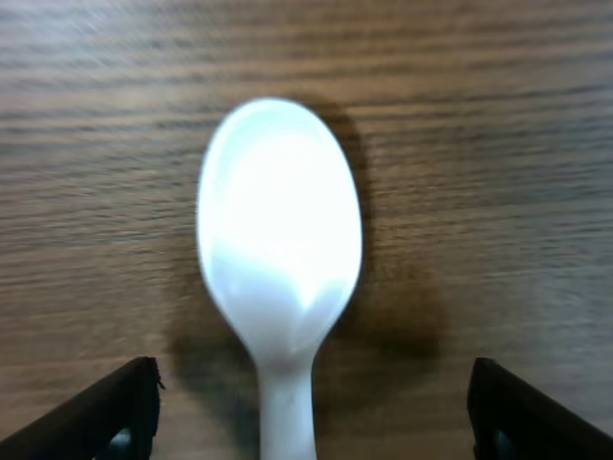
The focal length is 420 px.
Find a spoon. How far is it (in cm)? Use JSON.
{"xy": [279, 230], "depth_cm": 8.2}
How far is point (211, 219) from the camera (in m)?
0.08
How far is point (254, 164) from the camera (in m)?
0.08
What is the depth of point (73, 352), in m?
0.10
